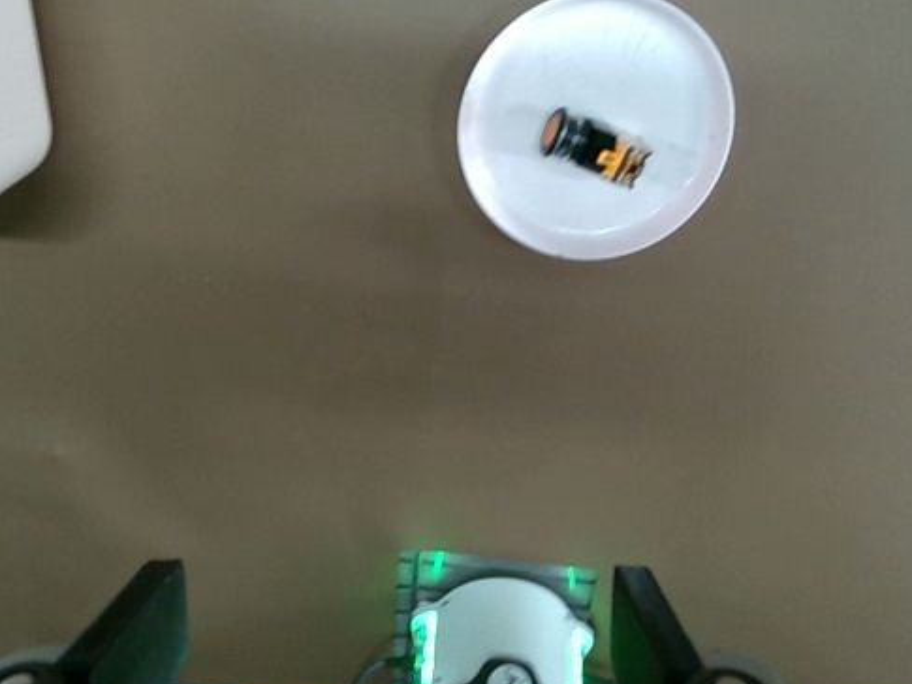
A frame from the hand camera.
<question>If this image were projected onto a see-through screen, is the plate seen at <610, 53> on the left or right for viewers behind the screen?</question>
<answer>left</answer>
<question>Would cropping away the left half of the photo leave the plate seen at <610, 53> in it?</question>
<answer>yes</answer>
